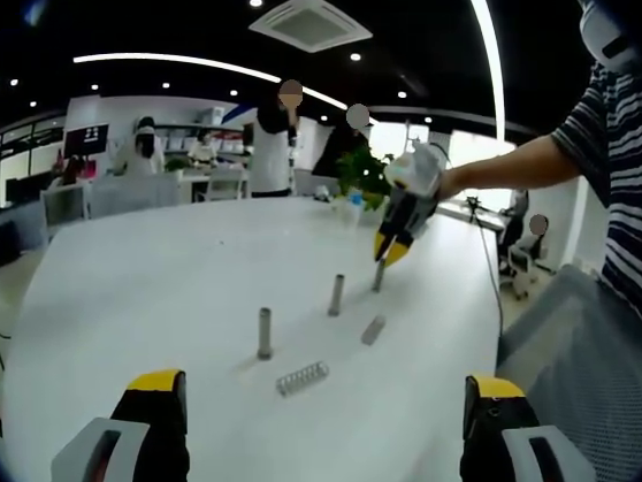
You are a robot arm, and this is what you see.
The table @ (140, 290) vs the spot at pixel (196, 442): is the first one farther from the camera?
Yes.
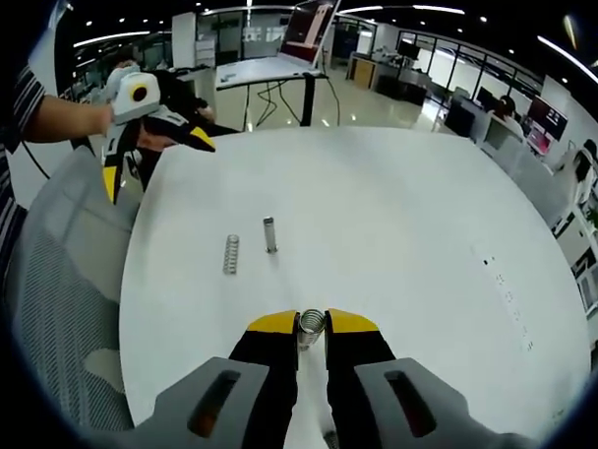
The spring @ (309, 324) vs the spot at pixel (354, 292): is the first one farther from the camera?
No.
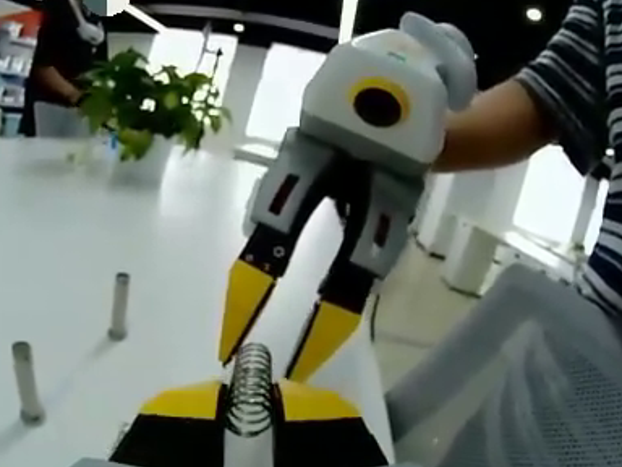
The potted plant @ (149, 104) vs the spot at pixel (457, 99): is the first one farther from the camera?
Yes.
